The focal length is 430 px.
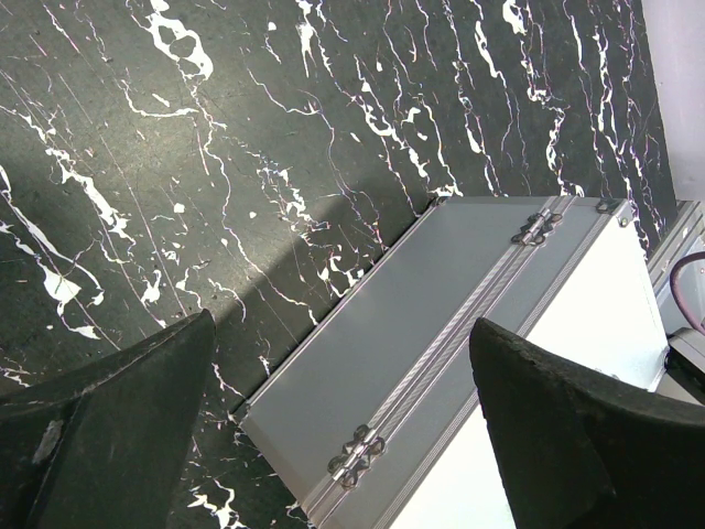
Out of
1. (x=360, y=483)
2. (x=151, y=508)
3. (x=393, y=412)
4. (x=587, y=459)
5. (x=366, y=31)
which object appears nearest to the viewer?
(x=587, y=459)

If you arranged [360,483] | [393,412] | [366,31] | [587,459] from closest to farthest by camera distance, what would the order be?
[587,459] < [360,483] < [393,412] < [366,31]

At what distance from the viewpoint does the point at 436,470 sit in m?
0.201

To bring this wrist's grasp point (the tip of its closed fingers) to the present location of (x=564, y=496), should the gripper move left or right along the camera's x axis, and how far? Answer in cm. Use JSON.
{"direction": "right", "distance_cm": 4.5}

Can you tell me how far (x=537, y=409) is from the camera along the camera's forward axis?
0.311ft

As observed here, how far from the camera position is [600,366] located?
268mm

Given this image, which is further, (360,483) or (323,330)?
(323,330)

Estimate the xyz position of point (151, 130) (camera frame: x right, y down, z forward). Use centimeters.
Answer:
(-11.6, -8.2, 25.7)

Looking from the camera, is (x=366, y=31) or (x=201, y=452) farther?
(x=366, y=31)

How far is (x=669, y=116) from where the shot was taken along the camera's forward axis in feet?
1.992

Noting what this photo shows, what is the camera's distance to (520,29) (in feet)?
1.369

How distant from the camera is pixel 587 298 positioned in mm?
251

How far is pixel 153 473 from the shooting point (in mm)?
104

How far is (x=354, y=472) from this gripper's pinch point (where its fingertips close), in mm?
115

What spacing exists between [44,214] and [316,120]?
0.182 meters

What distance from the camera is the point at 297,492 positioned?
23.3cm

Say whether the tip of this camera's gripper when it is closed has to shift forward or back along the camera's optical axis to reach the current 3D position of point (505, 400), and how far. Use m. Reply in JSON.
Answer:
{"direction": "back", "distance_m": 0.035}

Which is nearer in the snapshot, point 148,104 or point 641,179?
point 148,104

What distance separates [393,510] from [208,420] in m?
0.158

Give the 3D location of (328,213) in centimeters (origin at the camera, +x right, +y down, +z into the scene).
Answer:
(-1.2, -4.1, 33.1)

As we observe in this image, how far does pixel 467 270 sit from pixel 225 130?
18.6 centimetres

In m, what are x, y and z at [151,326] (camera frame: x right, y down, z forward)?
(-0.122, 0.038, 0.273)

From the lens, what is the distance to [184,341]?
0.122 meters

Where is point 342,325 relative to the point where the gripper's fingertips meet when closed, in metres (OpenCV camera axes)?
(0.000, 0.025, 0.180)

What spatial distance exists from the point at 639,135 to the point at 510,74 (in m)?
0.277

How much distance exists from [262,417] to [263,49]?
25.0 centimetres

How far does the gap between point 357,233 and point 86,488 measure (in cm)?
28.4
